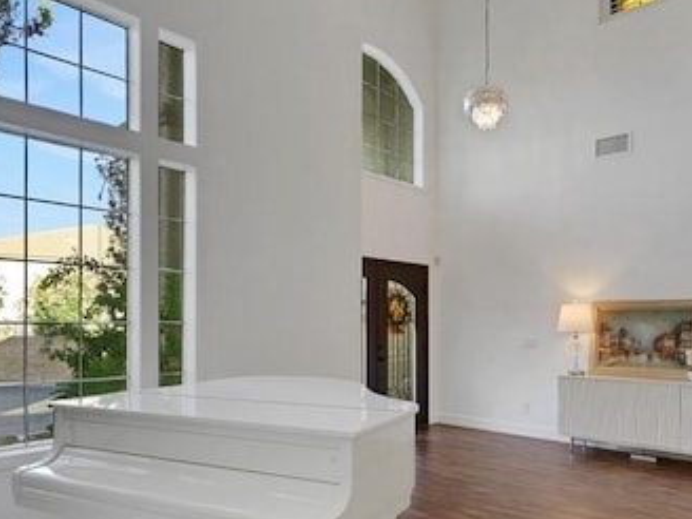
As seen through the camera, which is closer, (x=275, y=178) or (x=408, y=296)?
(x=275, y=178)

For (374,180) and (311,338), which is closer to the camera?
(311,338)

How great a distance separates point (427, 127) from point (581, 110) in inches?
77.8

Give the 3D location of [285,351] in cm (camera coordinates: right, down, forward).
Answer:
(-44, 71, 433)

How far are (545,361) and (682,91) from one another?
2967mm

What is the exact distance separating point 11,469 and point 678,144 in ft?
19.1

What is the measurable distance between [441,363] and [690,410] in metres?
3.01

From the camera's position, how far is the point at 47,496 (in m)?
2.13

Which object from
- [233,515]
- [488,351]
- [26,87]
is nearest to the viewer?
[233,515]

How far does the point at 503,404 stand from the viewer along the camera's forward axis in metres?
6.42

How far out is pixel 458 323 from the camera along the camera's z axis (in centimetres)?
696

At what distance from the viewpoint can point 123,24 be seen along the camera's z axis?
3.82m

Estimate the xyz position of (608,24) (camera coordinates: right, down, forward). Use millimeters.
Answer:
(2702, -2367, 5945)

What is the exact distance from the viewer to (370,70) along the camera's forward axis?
275 inches

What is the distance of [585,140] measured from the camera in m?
6.01

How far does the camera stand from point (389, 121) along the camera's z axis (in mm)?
7151

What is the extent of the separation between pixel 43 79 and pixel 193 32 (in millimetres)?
998

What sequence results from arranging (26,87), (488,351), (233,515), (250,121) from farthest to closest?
(488,351), (250,121), (26,87), (233,515)

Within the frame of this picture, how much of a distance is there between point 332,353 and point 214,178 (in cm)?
164

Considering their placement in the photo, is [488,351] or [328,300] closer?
[328,300]

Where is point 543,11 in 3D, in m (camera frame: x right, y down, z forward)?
(2.21, -2.70, 6.52)

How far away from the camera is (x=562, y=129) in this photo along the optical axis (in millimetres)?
6216

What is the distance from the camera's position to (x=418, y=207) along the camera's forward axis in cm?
717
